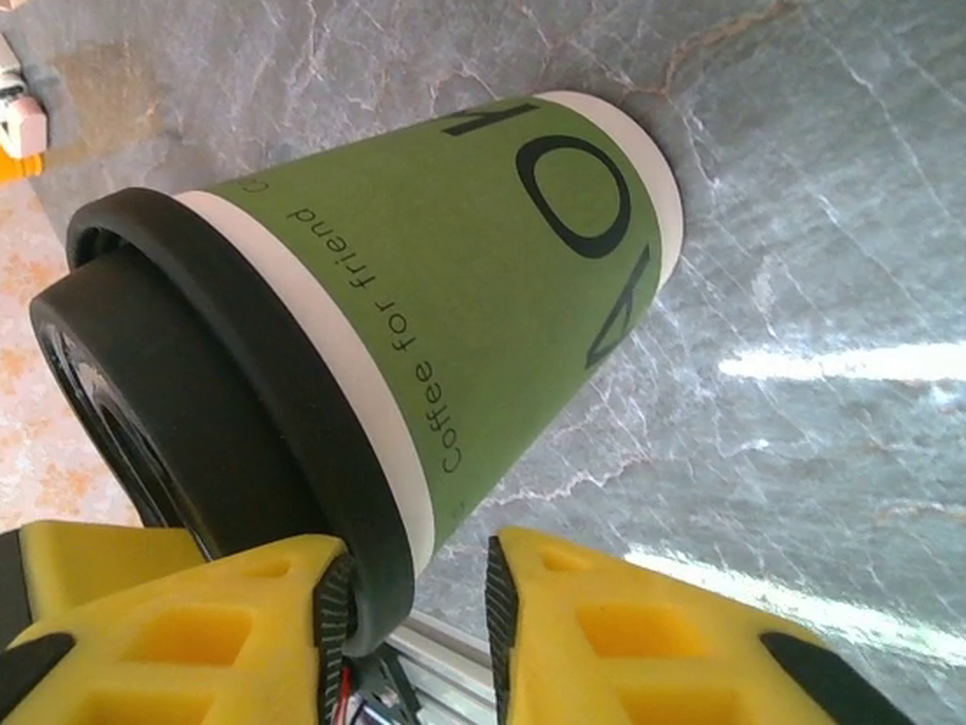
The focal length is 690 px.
Input: If you pull the black lid at 196,393 toward the centre of the photo, on which side of it are you, right or left? Format: JSON
Output: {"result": "right"}
Input: If this photo were mirrored horizontally, which would appear on the left, the black lid at 196,393 or the takeout coffee at 440,288? Format: JSON
Output: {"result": "the takeout coffee"}
